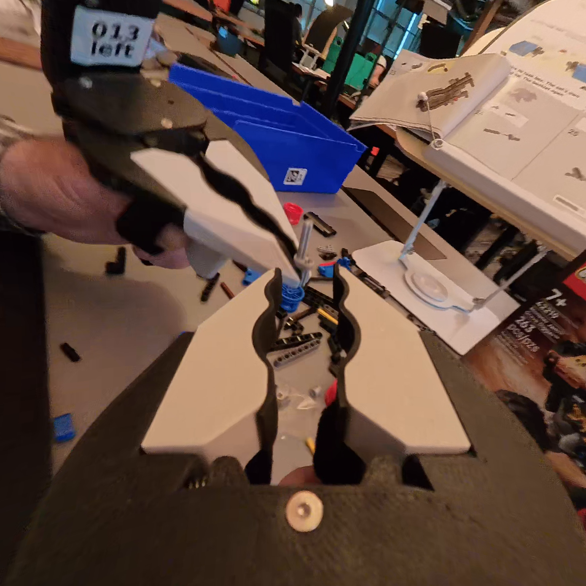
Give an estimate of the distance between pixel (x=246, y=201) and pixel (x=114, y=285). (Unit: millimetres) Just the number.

168

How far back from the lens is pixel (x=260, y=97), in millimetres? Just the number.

611

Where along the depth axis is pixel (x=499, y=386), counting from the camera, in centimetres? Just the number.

25.5

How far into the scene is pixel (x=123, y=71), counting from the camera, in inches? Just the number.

7.3

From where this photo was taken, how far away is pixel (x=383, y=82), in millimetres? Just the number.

473

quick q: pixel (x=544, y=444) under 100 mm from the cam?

No.

